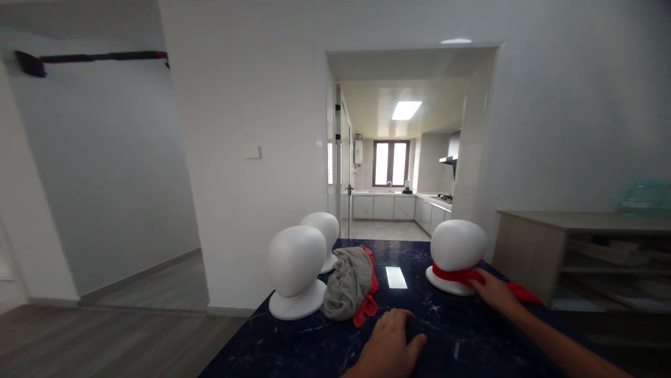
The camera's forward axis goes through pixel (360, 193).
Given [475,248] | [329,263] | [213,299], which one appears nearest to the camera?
[475,248]

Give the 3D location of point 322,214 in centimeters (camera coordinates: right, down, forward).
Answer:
(-15.8, 11.4, 67.9)

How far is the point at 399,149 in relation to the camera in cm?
410.3

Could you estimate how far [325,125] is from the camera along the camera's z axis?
2.794 ft

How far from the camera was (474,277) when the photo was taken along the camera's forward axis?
19.74 inches

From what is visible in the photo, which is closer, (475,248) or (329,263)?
(475,248)

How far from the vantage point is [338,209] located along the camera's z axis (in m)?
1.281

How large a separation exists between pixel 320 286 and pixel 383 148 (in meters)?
4.096

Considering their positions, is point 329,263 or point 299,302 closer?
point 299,302

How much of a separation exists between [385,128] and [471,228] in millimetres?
3599

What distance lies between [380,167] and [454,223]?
3837 mm

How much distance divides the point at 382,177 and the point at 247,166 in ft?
11.872

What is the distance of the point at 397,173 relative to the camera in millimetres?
4216

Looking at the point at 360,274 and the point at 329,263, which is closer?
the point at 360,274

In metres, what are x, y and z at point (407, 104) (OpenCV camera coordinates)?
(0.554, -1.395, 1.936)

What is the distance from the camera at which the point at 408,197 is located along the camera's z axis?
3.871 meters

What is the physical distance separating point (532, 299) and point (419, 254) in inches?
15.12

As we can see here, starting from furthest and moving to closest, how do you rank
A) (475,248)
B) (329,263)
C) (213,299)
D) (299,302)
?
1. (213,299)
2. (329,263)
3. (475,248)
4. (299,302)

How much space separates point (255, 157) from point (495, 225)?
4.917 ft

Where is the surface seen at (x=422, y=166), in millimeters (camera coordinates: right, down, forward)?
(1383, -825, 3678)

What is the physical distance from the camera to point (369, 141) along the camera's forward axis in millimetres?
3875

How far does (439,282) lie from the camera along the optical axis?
55.3 centimetres

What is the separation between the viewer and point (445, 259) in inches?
20.96
